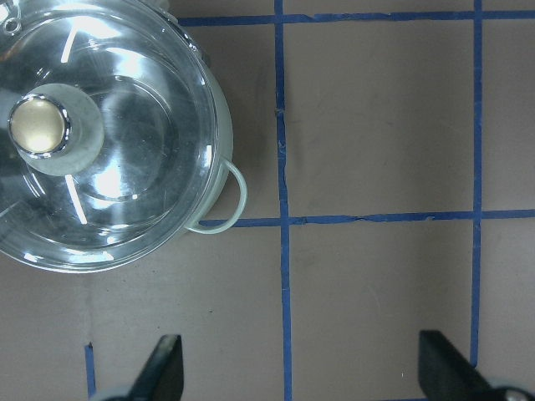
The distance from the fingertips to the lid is 21.6 cm.
